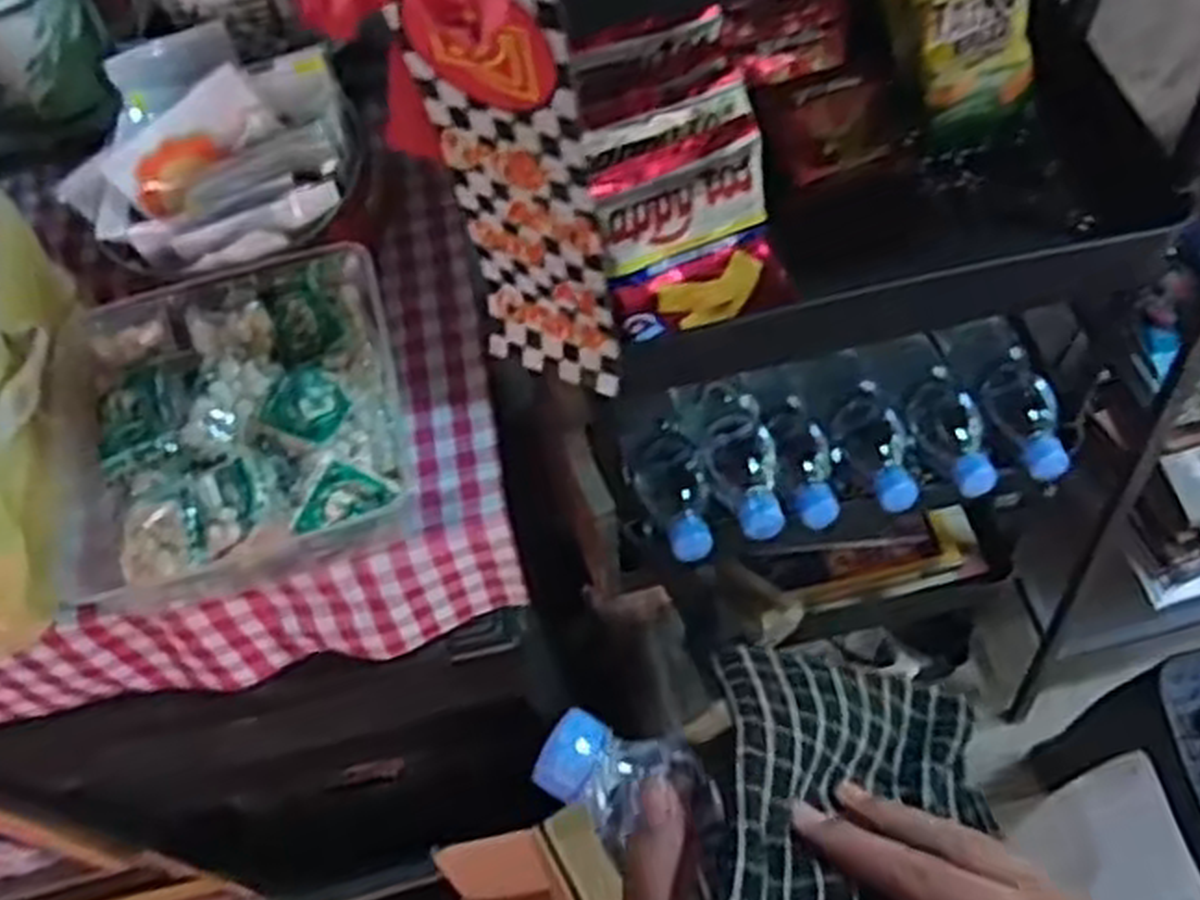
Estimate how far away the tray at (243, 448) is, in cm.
65.3
